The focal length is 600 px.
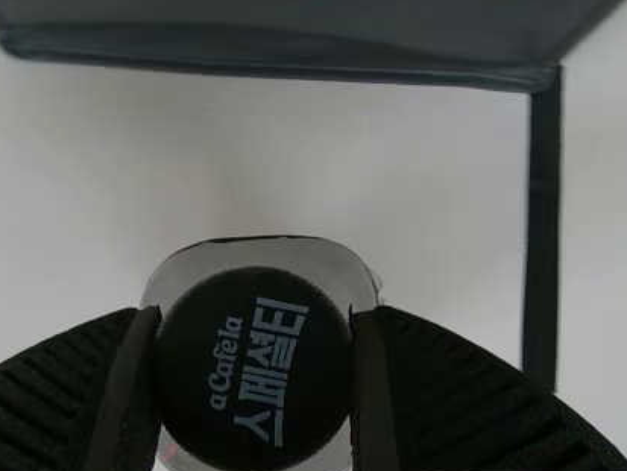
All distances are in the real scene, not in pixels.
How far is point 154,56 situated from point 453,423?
27.8 cm

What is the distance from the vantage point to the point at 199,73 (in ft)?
1.061

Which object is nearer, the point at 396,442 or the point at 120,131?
the point at 396,442

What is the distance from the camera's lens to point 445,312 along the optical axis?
1.001 feet

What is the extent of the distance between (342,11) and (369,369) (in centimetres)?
21.3

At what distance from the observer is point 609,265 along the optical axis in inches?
12.43

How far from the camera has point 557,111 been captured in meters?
0.332

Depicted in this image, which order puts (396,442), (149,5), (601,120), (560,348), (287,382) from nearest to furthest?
(396,442) < (287,382) < (149,5) < (560,348) < (601,120)

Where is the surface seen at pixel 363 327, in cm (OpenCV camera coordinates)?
(0.9, 1.7, 10.7)

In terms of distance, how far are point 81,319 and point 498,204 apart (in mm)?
223

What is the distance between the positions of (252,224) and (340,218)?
0.046 metres

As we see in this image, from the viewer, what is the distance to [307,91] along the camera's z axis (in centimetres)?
32.6

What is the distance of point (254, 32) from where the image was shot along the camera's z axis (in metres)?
0.289

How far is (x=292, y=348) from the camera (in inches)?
4.05

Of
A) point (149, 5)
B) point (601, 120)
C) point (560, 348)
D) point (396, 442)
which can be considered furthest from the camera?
point (601, 120)

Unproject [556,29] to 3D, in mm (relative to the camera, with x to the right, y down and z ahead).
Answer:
(112, -95, 285)

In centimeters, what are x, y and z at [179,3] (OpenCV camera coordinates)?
(-5.9, -10.2, 27.0)

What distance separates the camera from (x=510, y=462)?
7.5 centimetres

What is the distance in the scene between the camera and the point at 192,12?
27.6 centimetres

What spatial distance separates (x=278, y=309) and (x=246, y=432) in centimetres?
2.2

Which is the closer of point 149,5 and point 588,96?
point 149,5

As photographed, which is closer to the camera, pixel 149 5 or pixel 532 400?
pixel 532 400

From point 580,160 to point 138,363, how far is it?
0.966ft
